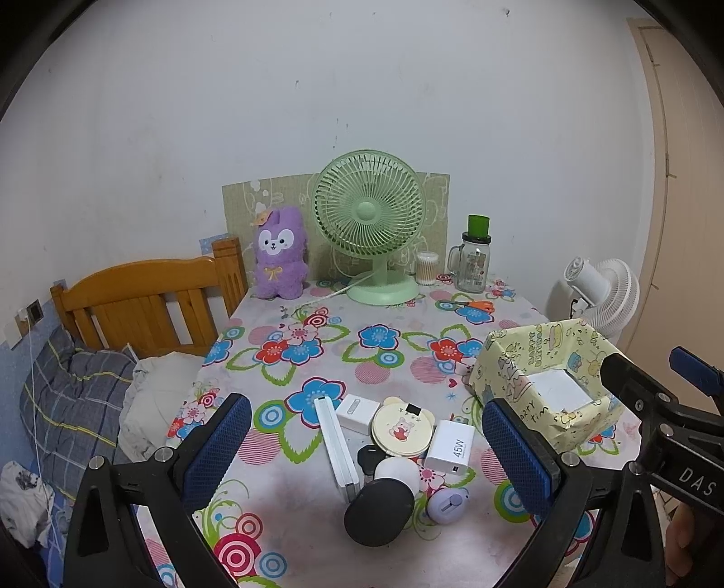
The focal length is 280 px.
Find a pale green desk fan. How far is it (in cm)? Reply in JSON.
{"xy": [368, 195], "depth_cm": 45.9}
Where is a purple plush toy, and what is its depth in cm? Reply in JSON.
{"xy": [280, 272], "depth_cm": 61.8}
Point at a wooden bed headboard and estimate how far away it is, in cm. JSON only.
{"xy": [139, 317], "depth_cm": 69.6}
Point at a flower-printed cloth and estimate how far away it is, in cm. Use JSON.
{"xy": [272, 523], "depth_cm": 20.9}
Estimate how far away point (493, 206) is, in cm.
69.0
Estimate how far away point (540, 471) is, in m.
0.061
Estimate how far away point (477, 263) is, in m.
0.619
